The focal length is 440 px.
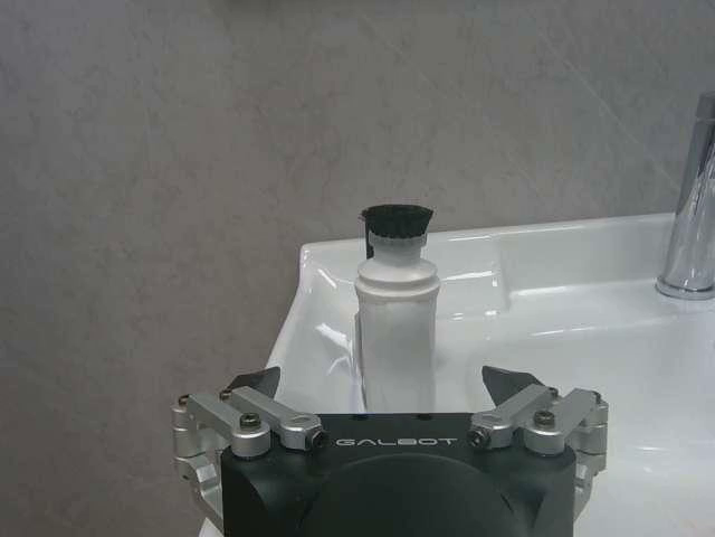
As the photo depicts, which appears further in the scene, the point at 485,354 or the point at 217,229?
the point at 217,229

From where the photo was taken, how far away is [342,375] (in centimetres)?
37.4

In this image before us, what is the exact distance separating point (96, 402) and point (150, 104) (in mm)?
378

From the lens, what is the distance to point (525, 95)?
1.474 feet

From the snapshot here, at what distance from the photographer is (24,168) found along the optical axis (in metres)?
0.473

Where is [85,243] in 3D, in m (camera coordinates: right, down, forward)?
(-0.311, -0.035, 0.498)

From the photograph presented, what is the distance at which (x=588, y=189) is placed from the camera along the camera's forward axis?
48.0cm

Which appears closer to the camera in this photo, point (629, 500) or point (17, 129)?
point (629, 500)

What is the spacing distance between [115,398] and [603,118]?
2.171 ft

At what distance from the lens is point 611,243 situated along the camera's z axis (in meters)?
0.470

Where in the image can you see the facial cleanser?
(393, 324)

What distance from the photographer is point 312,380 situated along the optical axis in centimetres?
32.2

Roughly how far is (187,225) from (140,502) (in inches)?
16.29

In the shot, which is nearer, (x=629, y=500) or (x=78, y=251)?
(x=629, y=500)

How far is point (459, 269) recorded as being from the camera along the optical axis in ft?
1.529

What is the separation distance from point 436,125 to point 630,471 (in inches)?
14.46

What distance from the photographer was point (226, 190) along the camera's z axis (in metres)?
0.479

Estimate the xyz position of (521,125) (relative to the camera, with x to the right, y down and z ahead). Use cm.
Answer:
(16.9, -15.5, 45.8)
